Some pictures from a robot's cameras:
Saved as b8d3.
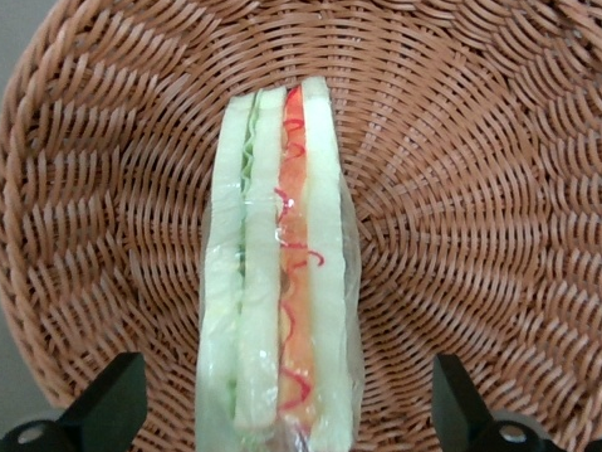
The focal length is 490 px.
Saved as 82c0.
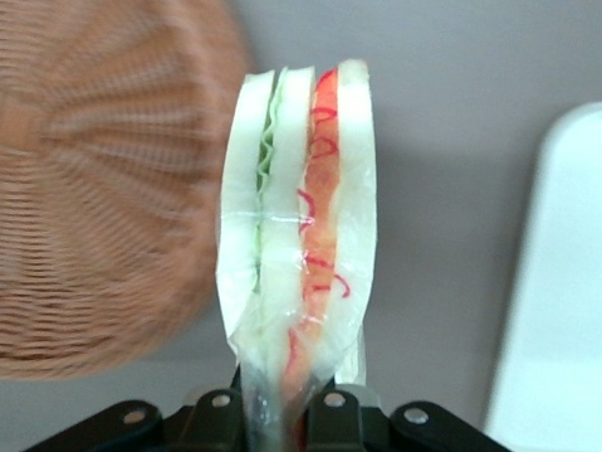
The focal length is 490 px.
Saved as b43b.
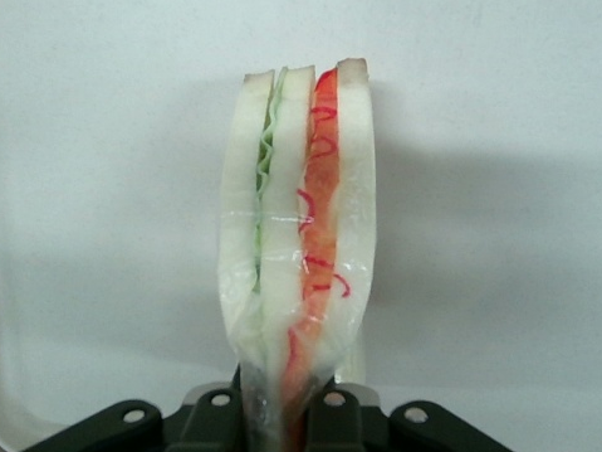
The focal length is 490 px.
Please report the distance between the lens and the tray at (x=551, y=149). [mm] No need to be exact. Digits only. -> 215
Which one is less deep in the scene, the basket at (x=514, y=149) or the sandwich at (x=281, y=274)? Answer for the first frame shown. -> sandwich
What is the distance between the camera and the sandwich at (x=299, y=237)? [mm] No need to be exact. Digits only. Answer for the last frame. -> 141
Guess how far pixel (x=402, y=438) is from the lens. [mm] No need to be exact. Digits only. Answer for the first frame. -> 260
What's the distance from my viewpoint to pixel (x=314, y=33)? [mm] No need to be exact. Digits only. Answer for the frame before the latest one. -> 276
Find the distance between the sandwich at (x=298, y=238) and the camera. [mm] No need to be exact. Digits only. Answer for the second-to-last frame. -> 137
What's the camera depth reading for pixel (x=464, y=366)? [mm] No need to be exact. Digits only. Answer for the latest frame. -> 254
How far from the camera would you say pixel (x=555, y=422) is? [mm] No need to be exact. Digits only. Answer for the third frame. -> 262
